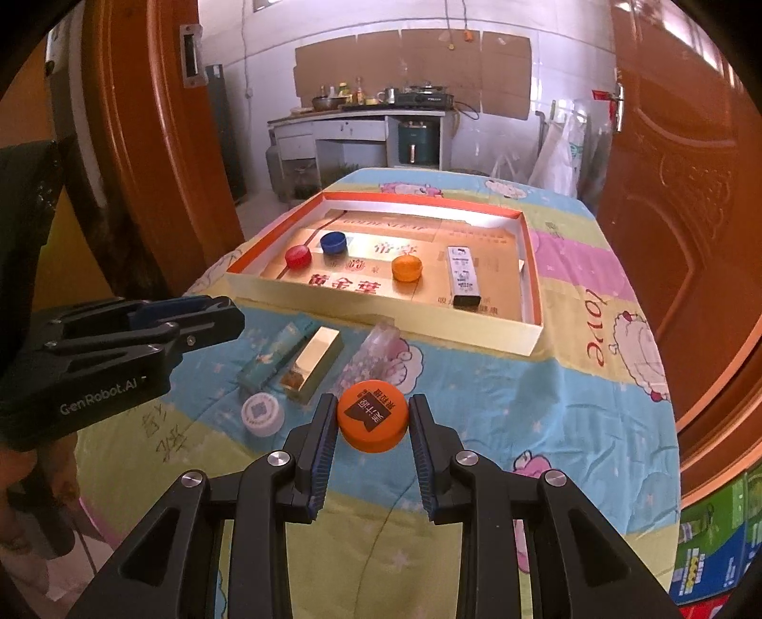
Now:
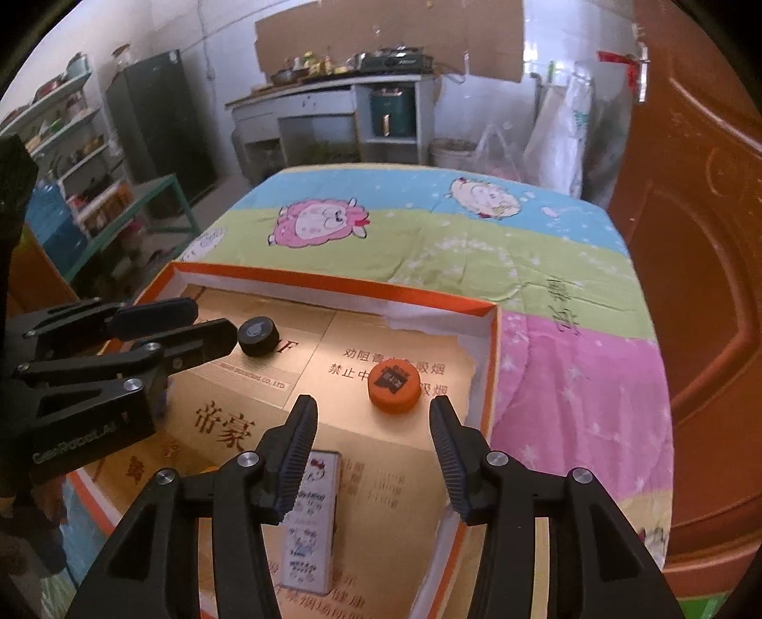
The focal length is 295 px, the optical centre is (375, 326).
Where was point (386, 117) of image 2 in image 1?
[412, 146]
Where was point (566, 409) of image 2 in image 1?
[562, 258]
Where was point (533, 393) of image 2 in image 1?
[544, 251]
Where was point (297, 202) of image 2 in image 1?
[389, 183]
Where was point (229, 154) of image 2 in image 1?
[260, 171]
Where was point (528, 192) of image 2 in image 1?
[532, 189]
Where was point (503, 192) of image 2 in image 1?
[516, 188]
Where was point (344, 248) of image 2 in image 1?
hidden
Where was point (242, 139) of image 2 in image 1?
[280, 156]
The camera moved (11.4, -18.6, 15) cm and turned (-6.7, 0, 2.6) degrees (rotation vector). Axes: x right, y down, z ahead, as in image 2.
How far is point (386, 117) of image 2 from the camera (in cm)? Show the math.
In image 1: (412, 146)
Lens distortion: too large to triangulate
Depth by eye ≈ 125.4 cm
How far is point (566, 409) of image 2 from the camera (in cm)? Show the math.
In image 1: (562, 258)
Lens distortion: too large to triangulate
Depth by eye ≈ 15.3 cm
